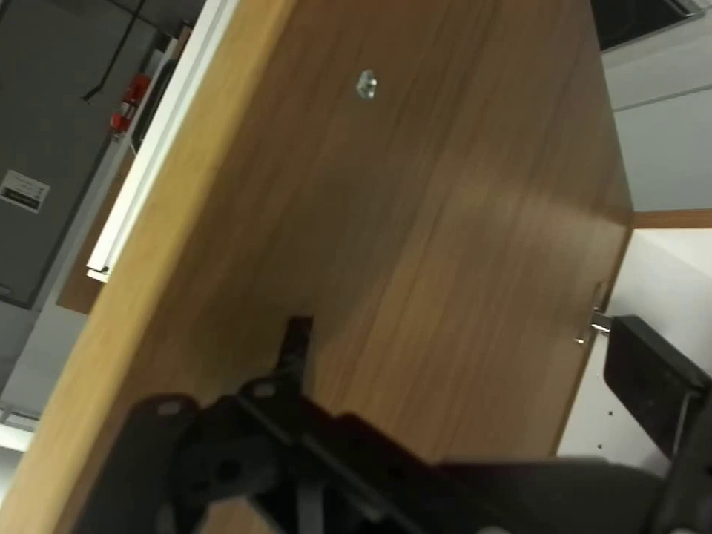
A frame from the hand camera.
**does the spot at x=111, y=26 sit further than 2 m away from the lens
Write 1 for yes and 0 for no.**
1

**Using depth, how far is the spot at x=12, y=281 from the spot at x=4, y=284?**
Approximately 0.05 m

**Depth of the spot at x=4, y=284 from the viewer?**
Approximately 3.87 m

**What's farther from the viewpoint: the spot at x=652, y=81 or the spot at x=148, y=41?**
The spot at x=148, y=41

**For my depth test, please say which of the spot at x=667, y=48 and the spot at x=15, y=168 is the farther object.**
The spot at x=15, y=168

